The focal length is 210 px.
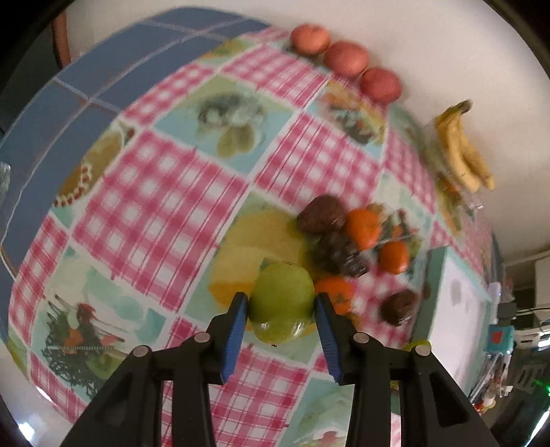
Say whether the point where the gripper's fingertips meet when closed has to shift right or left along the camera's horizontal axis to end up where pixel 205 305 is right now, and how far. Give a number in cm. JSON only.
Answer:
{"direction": "left", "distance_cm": 5.5}

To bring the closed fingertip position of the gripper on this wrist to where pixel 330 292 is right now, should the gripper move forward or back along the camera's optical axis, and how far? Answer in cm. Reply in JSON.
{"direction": "forward", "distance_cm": 2.5}

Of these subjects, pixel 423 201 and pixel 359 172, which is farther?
pixel 423 201

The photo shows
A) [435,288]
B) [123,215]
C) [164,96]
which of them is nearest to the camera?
[123,215]

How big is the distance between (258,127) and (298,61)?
0.612 feet

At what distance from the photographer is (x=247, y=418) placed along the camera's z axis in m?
0.13

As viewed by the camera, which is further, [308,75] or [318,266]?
[308,75]

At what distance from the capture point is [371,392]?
0.05 m

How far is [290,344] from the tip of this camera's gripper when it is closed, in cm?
6.2

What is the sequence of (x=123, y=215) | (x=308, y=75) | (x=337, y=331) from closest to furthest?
(x=337, y=331) → (x=123, y=215) → (x=308, y=75)

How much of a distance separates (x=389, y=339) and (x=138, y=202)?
0.941 ft

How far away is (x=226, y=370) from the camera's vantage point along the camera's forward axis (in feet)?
0.22

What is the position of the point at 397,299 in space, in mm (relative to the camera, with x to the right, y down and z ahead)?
(121, 58, 185)

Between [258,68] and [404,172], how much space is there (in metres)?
0.25

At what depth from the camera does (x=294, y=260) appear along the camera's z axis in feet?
0.59

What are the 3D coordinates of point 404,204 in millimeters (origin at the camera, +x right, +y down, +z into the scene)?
(168, -50, 244)

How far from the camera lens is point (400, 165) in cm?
25.8

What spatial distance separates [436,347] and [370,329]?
161 mm

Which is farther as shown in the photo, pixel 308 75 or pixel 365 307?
pixel 308 75

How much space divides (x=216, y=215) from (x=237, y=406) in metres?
0.16

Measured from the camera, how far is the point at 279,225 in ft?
0.60

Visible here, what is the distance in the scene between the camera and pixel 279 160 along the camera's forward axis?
0.643ft

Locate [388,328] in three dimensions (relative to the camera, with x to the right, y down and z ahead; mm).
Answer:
(123, 97, 200)

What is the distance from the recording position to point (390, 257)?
0.629ft

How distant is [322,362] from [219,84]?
319mm

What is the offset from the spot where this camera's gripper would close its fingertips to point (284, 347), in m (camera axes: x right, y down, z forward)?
(0.005, 0.053, 0.031)

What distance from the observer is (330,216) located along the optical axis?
17.0cm
